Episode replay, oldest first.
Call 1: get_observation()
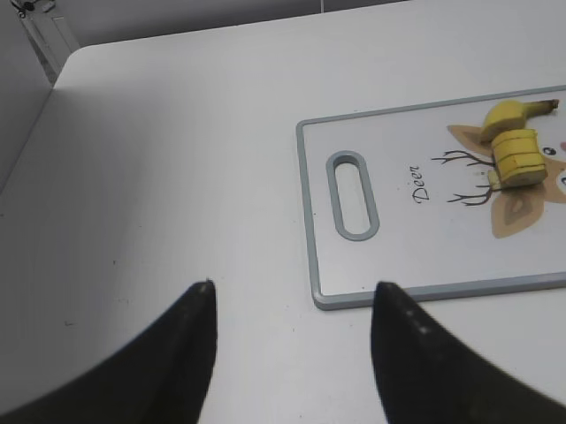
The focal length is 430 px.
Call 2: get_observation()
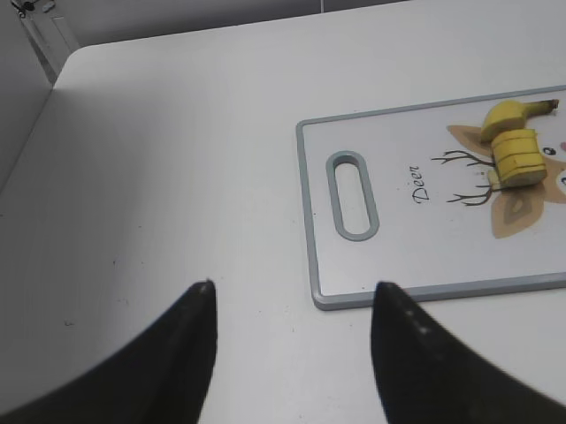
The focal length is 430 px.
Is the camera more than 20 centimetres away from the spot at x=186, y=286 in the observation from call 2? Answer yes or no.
Yes.
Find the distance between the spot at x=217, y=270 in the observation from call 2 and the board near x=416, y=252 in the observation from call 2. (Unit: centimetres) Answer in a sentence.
That's roughly 17.1 centimetres.
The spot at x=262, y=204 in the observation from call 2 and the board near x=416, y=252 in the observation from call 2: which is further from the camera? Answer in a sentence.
The more distant is the spot at x=262, y=204 in the observation from call 2.
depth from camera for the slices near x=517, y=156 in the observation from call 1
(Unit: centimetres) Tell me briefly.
38.0 centimetres, roughly.
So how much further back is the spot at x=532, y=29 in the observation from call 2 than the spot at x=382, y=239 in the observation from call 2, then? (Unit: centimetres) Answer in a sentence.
I'd say 17.2 centimetres.
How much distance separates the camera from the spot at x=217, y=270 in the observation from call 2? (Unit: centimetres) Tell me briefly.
Roughly 38.1 centimetres from the viewpoint.
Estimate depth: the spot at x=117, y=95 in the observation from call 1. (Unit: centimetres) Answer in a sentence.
The depth is 55.7 centimetres.
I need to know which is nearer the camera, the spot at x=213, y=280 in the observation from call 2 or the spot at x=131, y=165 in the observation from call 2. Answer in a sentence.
The spot at x=213, y=280 in the observation from call 2 is the nearer one.
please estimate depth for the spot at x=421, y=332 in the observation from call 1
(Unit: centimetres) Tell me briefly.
8.9 centimetres, roughly.
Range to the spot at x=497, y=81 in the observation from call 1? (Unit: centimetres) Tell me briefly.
49.5 centimetres from the camera.
